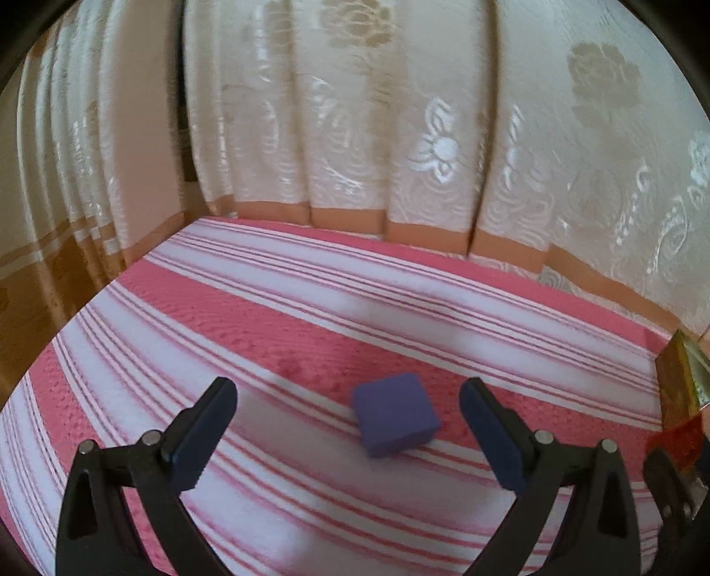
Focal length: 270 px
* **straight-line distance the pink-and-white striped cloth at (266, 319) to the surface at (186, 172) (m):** 0.330
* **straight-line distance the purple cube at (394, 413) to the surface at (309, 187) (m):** 0.268
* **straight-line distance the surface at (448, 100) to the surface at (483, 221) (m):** 0.127
